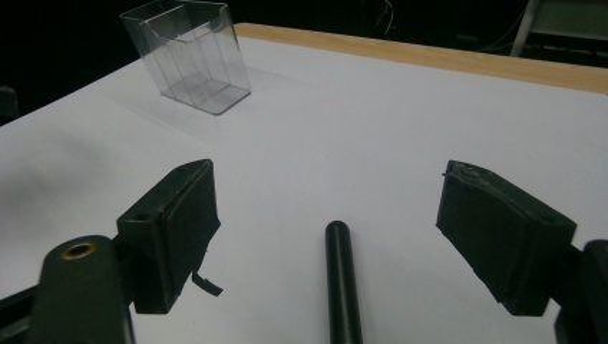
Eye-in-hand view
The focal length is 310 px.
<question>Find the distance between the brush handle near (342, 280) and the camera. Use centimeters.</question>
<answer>17.5</answer>
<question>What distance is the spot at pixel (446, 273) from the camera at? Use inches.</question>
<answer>7.3</answer>
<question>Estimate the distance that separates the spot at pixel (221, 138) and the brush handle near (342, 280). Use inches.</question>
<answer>7.9</answer>
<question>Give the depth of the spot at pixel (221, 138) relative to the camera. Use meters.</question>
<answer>0.317</answer>
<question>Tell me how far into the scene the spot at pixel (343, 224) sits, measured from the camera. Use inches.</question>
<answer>8.0</answer>
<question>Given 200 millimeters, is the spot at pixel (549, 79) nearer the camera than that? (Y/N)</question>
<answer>N</answer>
